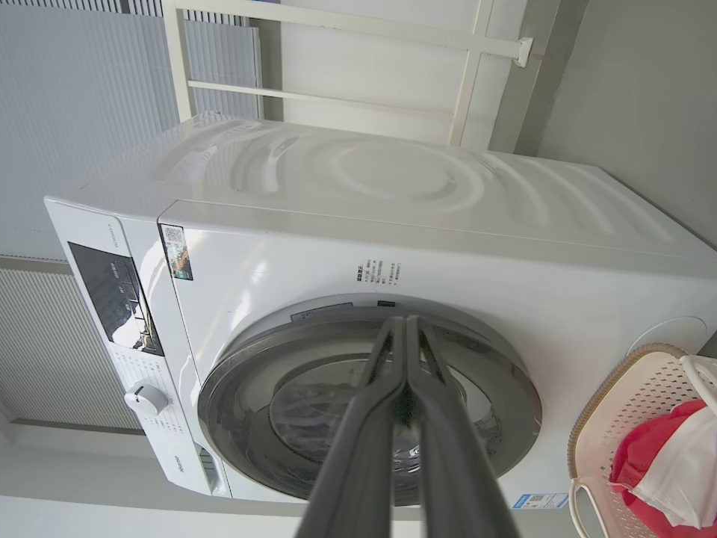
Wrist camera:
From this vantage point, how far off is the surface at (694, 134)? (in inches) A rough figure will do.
about 19 in
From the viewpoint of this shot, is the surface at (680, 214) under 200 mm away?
no
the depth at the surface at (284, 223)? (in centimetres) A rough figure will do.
about 41 cm
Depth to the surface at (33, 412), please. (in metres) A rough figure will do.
about 1.90 m
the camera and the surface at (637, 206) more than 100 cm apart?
no
